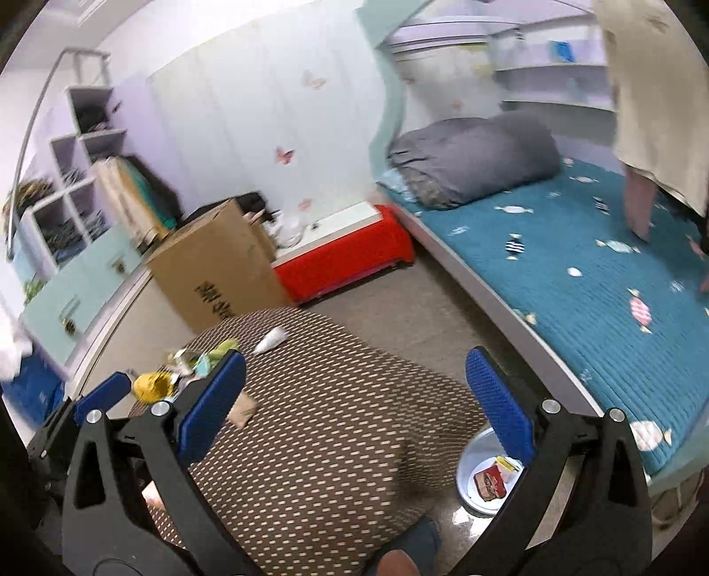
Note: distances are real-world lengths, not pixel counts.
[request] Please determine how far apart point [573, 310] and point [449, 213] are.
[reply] I get 74.3 cm.
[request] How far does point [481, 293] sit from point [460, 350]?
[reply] That's roughly 36.4 cm.
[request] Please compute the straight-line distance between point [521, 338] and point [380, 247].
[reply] It's about 103.2 cm.
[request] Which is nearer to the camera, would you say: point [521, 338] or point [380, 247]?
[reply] It looks like point [521, 338] is nearer.
